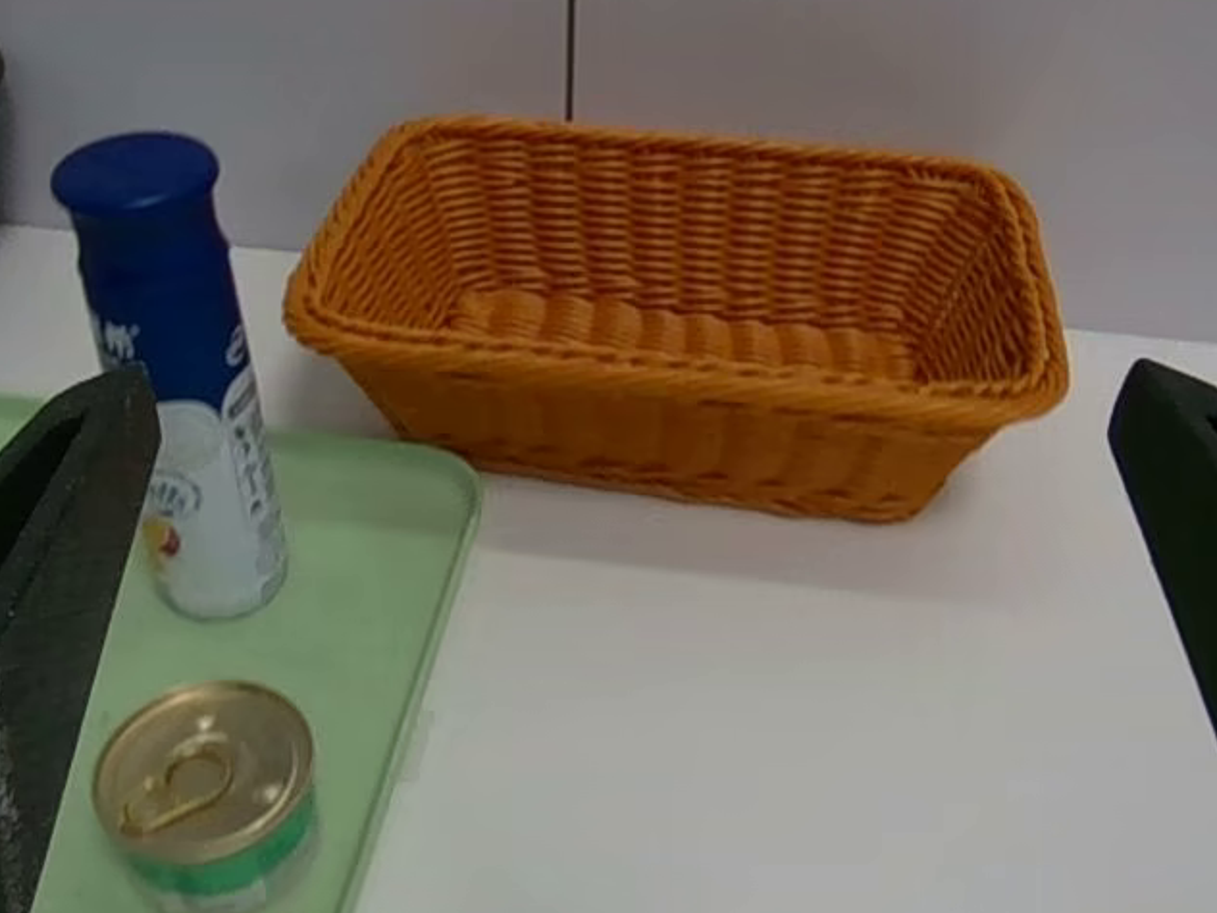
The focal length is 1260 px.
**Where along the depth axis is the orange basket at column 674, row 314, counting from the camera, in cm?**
Approx. 60.9 centimetres

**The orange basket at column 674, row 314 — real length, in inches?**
Approx. 11.3 inches

